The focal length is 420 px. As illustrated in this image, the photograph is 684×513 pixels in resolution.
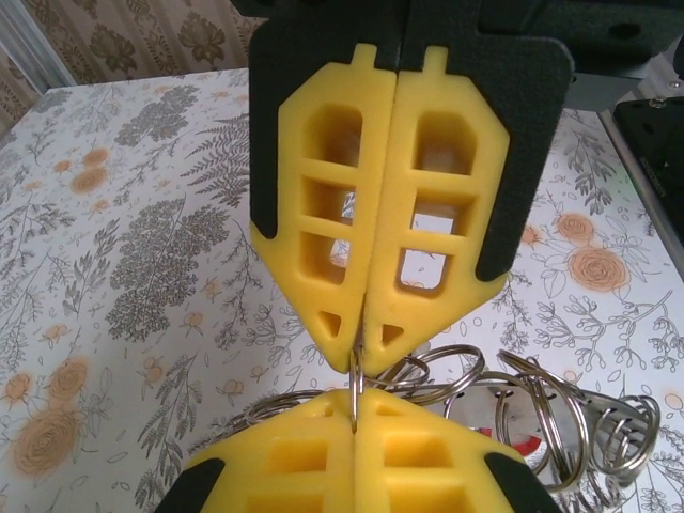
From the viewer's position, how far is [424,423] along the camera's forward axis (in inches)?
2.86

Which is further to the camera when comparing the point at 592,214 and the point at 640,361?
the point at 592,214

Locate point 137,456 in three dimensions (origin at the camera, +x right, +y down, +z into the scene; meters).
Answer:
(-0.133, 0.127, 0.262)

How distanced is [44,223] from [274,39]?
1.487 ft

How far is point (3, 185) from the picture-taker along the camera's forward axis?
47.1cm

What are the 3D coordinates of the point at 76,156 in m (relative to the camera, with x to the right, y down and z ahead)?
(-0.318, -0.119, 0.487)

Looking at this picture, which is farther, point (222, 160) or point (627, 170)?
point (222, 160)

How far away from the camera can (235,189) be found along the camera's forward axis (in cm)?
41.0

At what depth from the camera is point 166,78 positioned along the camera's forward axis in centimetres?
57.7

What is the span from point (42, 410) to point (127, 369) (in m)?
0.062

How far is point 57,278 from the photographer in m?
0.368

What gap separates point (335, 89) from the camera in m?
0.072

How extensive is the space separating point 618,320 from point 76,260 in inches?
17.44

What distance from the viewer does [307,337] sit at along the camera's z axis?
298 mm

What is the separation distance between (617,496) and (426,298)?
212mm

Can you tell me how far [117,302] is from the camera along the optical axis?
1.122 ft

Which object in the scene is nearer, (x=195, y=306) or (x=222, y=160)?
(x=195, y=306)
